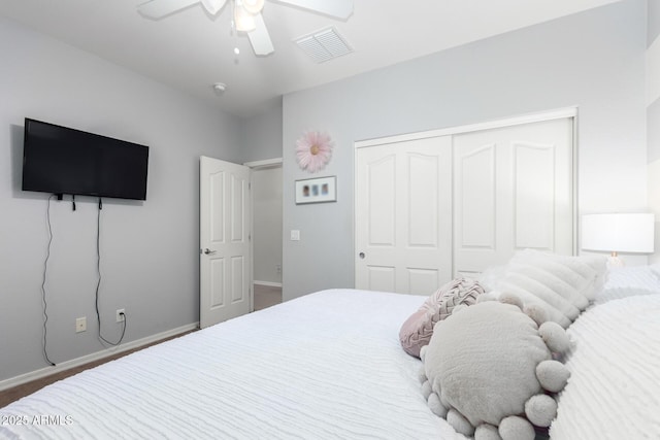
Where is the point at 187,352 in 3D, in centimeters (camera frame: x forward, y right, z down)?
(103, -48, 45)

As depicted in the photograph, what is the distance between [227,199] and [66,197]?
157 centimetres

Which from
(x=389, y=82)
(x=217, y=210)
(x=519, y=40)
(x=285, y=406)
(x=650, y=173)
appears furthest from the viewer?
(x=217, y=210)

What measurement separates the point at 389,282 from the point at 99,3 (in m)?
3.06

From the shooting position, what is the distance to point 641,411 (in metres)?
0.38

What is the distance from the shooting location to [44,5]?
2.06m

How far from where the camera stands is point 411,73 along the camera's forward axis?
2775 mm

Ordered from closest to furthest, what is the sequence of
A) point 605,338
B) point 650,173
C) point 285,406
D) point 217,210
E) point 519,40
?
point 605,338, point 285,406, point 650,173, point 519,40, point 217,210

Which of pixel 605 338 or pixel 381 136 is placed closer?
pixel 605 338

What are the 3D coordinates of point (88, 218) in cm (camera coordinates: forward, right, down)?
(263, -210, -1)

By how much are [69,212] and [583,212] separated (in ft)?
13.0

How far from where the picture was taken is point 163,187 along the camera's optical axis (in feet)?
10.6

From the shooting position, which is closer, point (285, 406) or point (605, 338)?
point (605, 338)

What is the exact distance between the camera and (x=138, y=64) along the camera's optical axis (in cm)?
283

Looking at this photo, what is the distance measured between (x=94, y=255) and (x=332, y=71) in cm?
276

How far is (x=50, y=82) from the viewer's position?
7.93ft

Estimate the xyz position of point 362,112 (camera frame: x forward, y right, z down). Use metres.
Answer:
(3.01, 0.32, -1.07)

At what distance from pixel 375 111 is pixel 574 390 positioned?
2774 mm

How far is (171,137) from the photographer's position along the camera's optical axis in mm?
3328

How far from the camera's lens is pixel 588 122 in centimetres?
213

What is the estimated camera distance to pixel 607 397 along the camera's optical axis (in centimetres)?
44

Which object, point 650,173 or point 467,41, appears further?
point 467,41

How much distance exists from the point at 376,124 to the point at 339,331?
7.34ft
